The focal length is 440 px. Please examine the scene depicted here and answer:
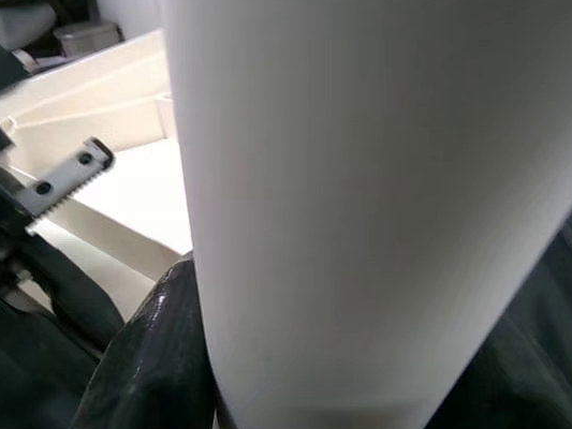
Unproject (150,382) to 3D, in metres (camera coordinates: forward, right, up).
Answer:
(0.054, -0.017, -0.021)

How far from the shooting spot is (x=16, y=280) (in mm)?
149

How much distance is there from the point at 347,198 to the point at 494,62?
0.75 inches

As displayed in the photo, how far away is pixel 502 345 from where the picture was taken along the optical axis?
0.061 m

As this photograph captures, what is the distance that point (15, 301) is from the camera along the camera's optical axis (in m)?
0.141

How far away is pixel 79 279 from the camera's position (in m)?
0.150

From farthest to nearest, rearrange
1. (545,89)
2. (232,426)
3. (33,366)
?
1. (33,366)
2. (232,426)
3. (545,89)

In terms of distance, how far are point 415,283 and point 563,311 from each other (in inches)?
6.61

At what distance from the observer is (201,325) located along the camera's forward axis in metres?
0.062

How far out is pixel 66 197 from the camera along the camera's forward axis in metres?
0.150

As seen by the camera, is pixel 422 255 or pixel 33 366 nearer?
pixel 422 255

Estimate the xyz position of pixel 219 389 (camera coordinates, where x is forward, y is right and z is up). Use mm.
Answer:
(61, -10, -25)

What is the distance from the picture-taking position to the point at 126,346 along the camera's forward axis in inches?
2.34

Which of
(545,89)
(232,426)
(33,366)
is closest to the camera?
(545,89)

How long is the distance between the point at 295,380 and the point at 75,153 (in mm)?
134

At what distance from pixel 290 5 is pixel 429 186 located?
2.3 centimetres

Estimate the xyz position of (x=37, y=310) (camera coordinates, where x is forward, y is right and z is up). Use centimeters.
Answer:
(14.1, -8.4, -3.2)

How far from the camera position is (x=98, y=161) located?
0.156 meters

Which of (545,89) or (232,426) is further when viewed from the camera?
(232,426)

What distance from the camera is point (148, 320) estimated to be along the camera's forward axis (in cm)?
6.3
